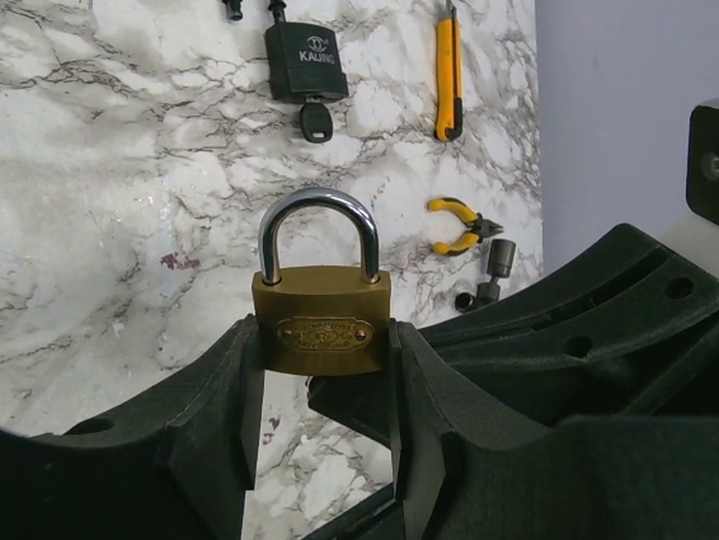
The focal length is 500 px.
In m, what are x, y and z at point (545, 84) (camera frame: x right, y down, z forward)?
(0.277, -0.276, 0.743)

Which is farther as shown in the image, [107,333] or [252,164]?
[252,164]

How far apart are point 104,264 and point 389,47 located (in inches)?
12.53

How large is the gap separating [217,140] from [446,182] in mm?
280

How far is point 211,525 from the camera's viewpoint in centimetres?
8.1

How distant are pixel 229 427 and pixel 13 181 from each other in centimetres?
20.2

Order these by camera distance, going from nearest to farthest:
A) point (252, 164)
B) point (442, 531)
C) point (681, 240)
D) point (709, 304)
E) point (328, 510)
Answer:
point (442, 531) → point (709, 304) → point (681, 240) → point (252, 164) → point (328, 510)

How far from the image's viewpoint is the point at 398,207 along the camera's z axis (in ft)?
1.499

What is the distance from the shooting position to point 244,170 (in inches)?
12.79

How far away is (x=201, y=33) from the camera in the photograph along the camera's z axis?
0.301 m

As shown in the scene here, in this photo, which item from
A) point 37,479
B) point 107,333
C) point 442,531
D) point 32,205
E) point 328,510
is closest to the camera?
point 37,479

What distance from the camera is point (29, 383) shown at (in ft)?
0.753

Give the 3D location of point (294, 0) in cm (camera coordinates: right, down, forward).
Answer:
(-4.8, -19.6, 36.0)

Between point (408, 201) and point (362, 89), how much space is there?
11.0 cm

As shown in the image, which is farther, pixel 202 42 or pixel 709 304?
pixel 202 42

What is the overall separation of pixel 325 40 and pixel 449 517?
13.62 inches

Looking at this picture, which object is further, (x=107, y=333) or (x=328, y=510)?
(x=328, y=510)

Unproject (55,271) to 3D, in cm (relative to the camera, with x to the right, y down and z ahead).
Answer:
(-14.8, 0.1, 23.8)

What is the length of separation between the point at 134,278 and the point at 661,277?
0.244 meters

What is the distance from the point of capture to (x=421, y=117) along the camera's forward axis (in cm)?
48.8

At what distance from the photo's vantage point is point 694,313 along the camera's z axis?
136mm

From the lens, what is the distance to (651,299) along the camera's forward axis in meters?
0.146

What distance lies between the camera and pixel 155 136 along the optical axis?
10.95 inches
